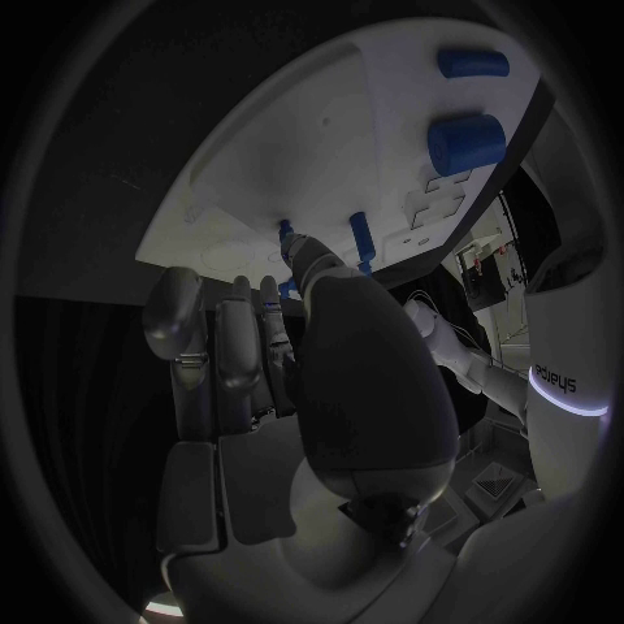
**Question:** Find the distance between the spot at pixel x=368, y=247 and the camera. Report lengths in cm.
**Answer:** 15.1 cm from the camera.

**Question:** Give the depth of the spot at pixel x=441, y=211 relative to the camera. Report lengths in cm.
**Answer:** It's about 15.9 cm away.

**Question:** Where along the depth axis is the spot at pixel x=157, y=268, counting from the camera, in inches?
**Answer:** 6.2 in.

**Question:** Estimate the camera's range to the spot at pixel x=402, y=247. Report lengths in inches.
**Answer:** The depth is 11.0 in.

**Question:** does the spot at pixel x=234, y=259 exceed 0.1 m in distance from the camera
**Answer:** Yes.

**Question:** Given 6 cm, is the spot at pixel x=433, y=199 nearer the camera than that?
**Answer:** No.

